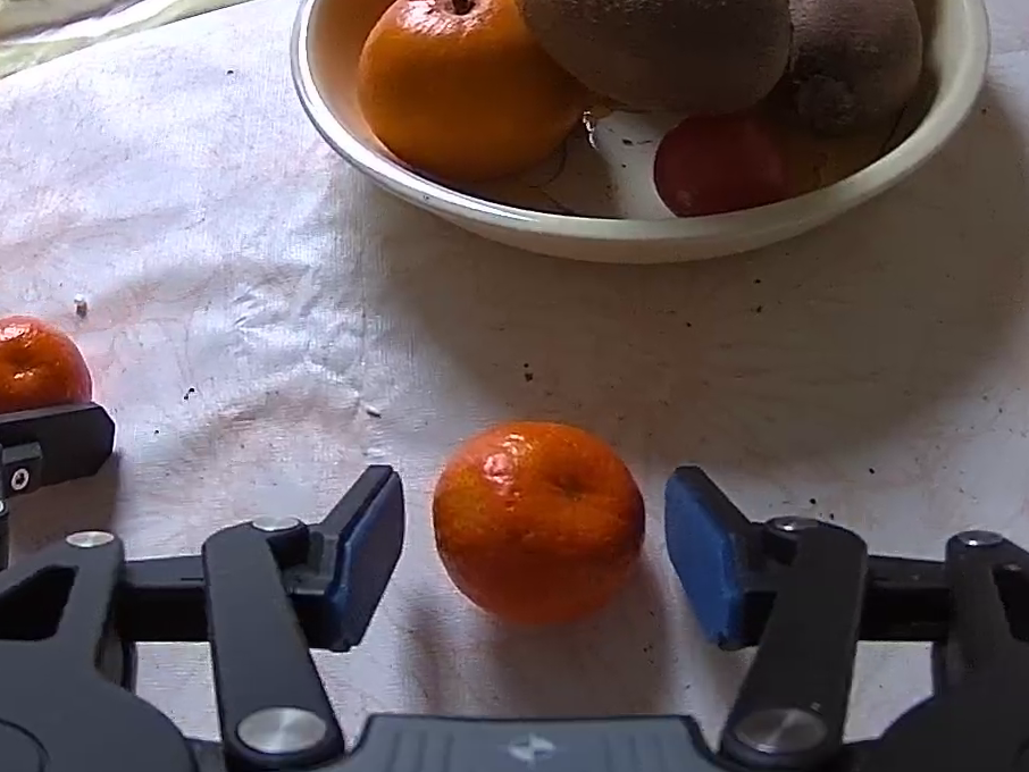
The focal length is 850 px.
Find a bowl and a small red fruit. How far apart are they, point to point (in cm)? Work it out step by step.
Bowl: pixel (613, 152), depth ≈ 22.9 cm
Small red fruit: pixel (714, 162), depth ≈ 18.8 cm
Difference in the image plane ≈ 2.1 cm
Depth difference = 22.9 - 18.8 = 4.1 cm
Total distance = √(difference in the image plane² + depth difference²) = √(2.1² + 4.1²) = 4.6 cm
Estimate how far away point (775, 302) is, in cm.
20.1
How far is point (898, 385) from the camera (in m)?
0.182
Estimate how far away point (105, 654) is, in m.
0.068
